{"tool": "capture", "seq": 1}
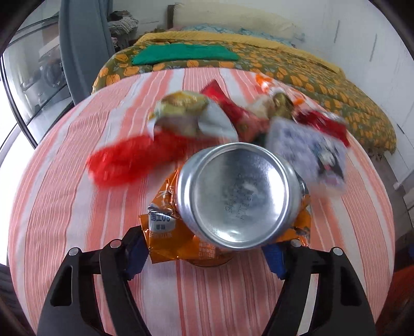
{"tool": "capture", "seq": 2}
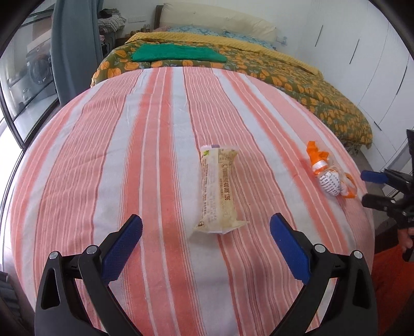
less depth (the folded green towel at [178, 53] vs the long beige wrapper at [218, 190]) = long beige wrapper
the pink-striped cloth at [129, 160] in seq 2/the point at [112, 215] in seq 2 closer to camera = point at [112, 215] in seq 2
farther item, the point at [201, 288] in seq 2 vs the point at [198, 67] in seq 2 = point at [198, 67] in seq 2
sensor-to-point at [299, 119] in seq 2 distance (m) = 0.31
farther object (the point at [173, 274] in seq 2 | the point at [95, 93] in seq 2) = point at [95, 93] in seq 2
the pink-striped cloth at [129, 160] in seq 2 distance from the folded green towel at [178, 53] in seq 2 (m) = 0.52
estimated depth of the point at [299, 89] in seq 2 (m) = 0.52
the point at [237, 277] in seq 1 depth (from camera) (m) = 0.10
